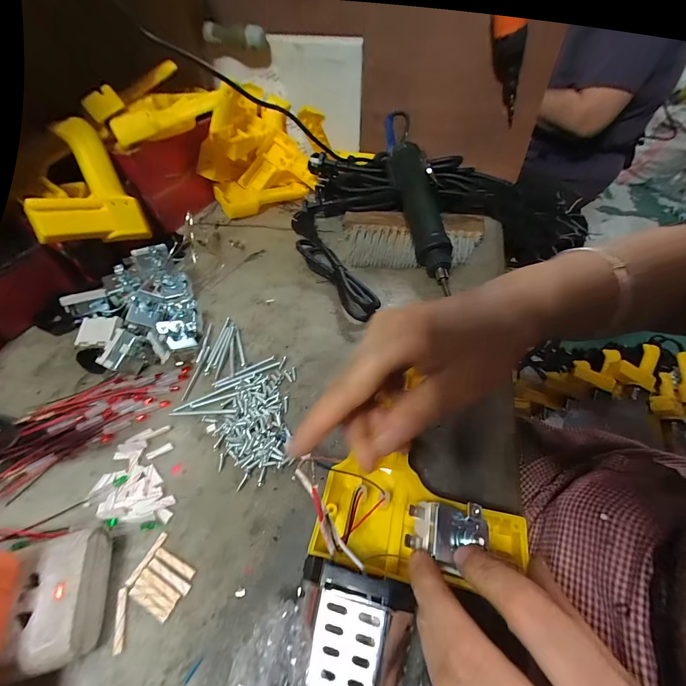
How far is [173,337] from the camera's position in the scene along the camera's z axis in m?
0.299

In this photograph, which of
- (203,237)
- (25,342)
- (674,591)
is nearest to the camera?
(674,591)

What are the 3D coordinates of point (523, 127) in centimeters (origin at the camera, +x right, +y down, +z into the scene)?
(31.4, -37.6, 55.2)

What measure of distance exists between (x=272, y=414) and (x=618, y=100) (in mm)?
1097

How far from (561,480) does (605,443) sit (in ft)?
0.296

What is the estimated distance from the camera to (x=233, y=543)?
20.8 centimetres

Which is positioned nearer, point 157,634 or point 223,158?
point 157,634

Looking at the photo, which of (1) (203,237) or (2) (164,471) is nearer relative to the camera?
(2) (164,471)

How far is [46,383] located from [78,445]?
0.323 ft

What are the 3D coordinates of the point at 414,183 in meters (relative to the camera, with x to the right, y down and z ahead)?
(0.096, -0.213, 0.422)

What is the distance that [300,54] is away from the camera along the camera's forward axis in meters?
0.497

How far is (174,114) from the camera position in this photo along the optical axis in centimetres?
42.8

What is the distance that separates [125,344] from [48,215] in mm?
197

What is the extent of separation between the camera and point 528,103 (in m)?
0.505

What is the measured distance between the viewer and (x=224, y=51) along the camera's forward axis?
1.687 feet

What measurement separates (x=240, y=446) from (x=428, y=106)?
1.984ft

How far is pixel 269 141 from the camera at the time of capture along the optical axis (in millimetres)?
551

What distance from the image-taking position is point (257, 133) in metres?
0.564

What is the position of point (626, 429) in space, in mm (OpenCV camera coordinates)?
(834, 255, 931)

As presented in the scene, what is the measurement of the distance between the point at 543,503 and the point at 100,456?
413 millimetres

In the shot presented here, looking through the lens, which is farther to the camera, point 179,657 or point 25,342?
point 25,342

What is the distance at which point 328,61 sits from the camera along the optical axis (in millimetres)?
497

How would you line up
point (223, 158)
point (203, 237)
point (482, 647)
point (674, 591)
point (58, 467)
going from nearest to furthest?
point (482, 647) < point (674, 591) < point (58, 467) < point (203, 237) < point (223, 158)
